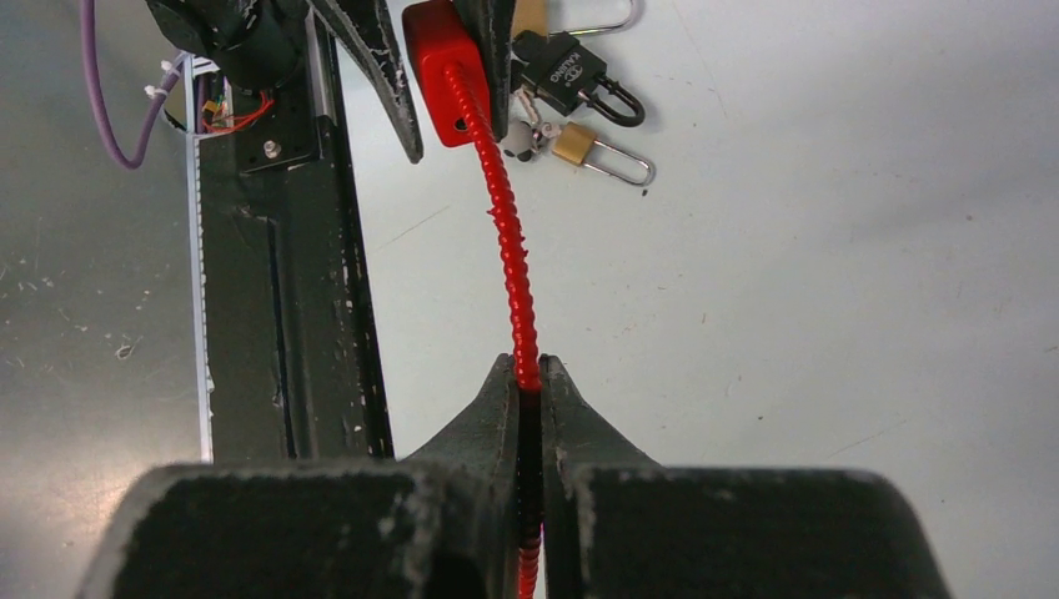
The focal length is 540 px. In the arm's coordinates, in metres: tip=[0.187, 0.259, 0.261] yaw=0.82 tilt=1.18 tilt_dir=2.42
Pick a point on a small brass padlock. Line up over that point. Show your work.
Small brass padlock: pixel (588, 144)
Going straight down, the gripper lands at: (531, 363)
Offset right in the picture ~ 0.029 m
Offset up in the picture ~ 0.216 m
Picture right, in the arm's axes = (cos(yaw), sin(yaw)) = (cos(0.82), sin(0.82)) = (0.682, 0.731)
Picture up, in the arm's axes = (-sin(yaw), cos(yaw)) = (-0.731, 0.682)
Move = offset right * picture right + offset up * picture up = 0.029 * (0.682, 0.731) + 0.216 * (-0.731, 0.682) = (-0.138, 0.169) m
Target = tip + move = (0.187, 0.259) + (-0.138, 0.169) = (0.049, 0.428) m
Distance to move = sqrt((-0.138)**2 + 0.169**2) = 0.218 m
Lined up to begin with (within 0.02 m)? 0.218 >= 0.02, so no
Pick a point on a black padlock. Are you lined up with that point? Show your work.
Black padlock: pixel (570, 73)
Going straight down, the gripper lands at: (531, 363)
Offset right in the picture ~ 0.015 m
Offset up in the picture ~ 0.271 m
Picture right, in the arm's axes = (cos(yaw), sin(yaw)) = (cos(0.82), sin(0.82)) = (0.682, 0.731)
Picture up, in the arm's axes = (-sin(yaw), cos(yaw)) = (-0.731, 0.682)
Move = offset right * picture right + offset up * picture up = 0.015 * (0.682, 0.731) + 0.271 * (-0.731, 0.682) = (-0.188, 0.196) m
Target = tip + move = (0.187, 0.259) + (-0.188, 0.196) = (-0.001, 0.455) m
Distance to move = sqrt((-0.188)**2 + 0.196**2) = 0.272 m
Lined up (within 0.02 m)? 0.272 >= 0.02, so no
